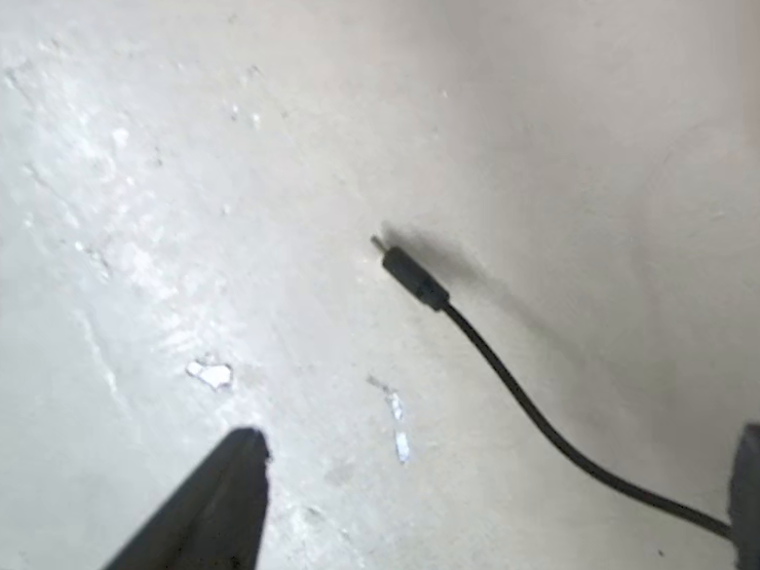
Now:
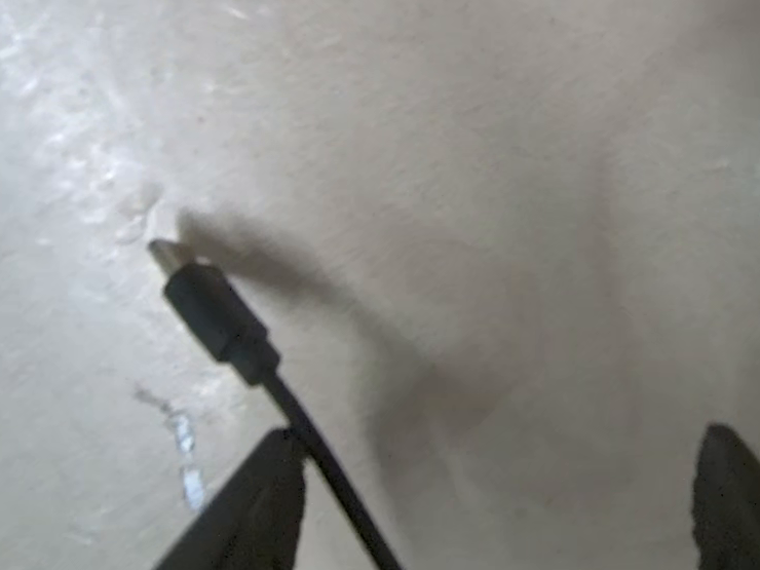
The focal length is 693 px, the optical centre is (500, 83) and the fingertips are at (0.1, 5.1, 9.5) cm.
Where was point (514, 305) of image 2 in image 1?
[598, 313]
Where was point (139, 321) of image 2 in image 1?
[370, 330]
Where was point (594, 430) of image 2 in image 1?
[663, 403]
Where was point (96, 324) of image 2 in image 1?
[345, 332]
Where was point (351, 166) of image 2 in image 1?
[490, 227]
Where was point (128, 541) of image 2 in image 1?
[364, 483]
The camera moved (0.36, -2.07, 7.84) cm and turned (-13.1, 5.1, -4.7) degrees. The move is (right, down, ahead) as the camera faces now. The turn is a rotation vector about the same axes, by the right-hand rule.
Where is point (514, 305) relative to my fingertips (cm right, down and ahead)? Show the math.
Same point in image 1: (598, 313)
Lens distortion: small
Without the rotation = (598, 313) rotated by (13.1, -5.1, 4.7) degrees = (521, 150)
Parallax in y = 150 − 305 = -155 px
Pixels from centre = 150 − 83 = 67 px
Depth = (focal length × move down − pixels from centre × move ahead) ÷ parallax = (693 × (-2.07) − 67 × 7.84) ÷ (-155) = (-1434.51 − 525.28) ÷ (-155) = -1959.79 ÷ (-155) = 12.6 cm
Right of the camera ≈ 0.3 cm
Down from the camera ≈ 3.8 cm
Offset = (right, down, depth) − fingertips = (0.3, 3.8, 12.6) − (0.1, 5.1, 9.5) = (0.2, -1.3, 3.1) cm
Between the fingers? no
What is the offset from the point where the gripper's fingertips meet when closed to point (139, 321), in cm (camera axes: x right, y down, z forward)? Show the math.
Same point in image 1: (370, 330)
Lens distortion: small
Without the rotation = (370, 330) rotated by (13.1, -5.1, 4.7) degrees = (300, 152)
Parallax in y = 152 − 321 = -169 px
Pixels from centre = 152 − 83 = 69 px
Depth = (focal length × move down − pixels from centre × move ahead) ÷ parallax = (693 × (-2.07) − 69 × 7.84) ÷ (-169) = (-1434.51 − 540.96) ÷ (-169) = -1975.47 ÷ (-169) = 11.7 cm
Right of the camera ≈ -6.1 cm
Down from the camera ≈ 3.8 cm
Offset = (right, down, depth) − fingertips = (-6.1, 3.8, 11.7) − (0.1, 5.1, 9.5) = (-6.2, -1.3, 2.2) cm
Between the fingers? no
